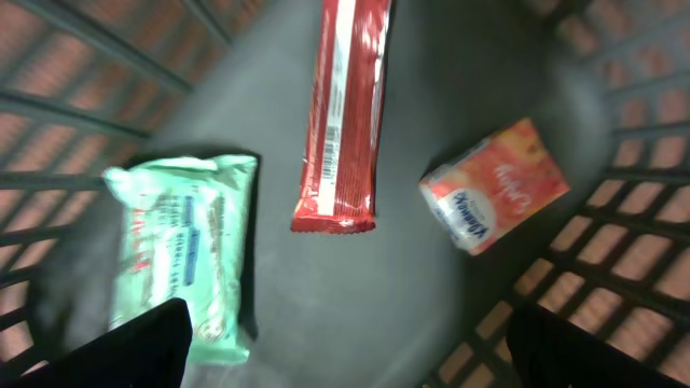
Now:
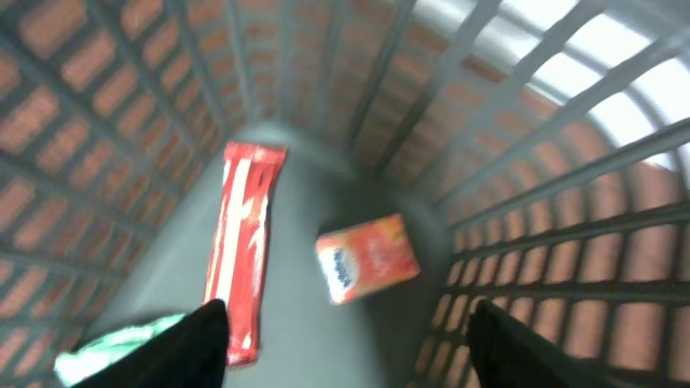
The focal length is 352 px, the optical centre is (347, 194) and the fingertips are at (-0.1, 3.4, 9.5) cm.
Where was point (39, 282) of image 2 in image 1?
[78, 63]
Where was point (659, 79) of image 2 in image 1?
out of view
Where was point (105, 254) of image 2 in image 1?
[166, 51]
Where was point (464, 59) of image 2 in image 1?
out of view
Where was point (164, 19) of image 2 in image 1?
out of view
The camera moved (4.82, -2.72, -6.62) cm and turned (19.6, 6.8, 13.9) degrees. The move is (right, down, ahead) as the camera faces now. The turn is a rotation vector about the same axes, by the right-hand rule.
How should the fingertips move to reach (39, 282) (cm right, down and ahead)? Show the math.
Same point in image 1: (78, 63)
Lens distortion: small, but the parallax is too slight for a reliable depth
Estimated depth: about 19.0 cm
Right of the camera: about -16.9 cm
Down from the camera: about 4.8 cm
From the fingertips = (right, down, depth) - fingertips = (-16.9, 4.8, 19.0) - (-0.1, 3.4, 9.5) = (-16.8, 1.4, 9.5) cm
If I closed now, would that point be between the fingertips? no
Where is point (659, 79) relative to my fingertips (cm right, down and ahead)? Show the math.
Same point in image 1: out of view, so can't triangulate
Estimated depth: about 14.6 cm
Right of the camera: about 13.1 cm
Down from the camera: about -4.9 cm
From the fingertips = (right, down, depth) - fingertips = (13.1, -4.9, 14.6) - (-0.1, 3.4, 9.5) = (13.2, -8.3, 5.1) cm
If I closed now, would that point be between the fingertips? no
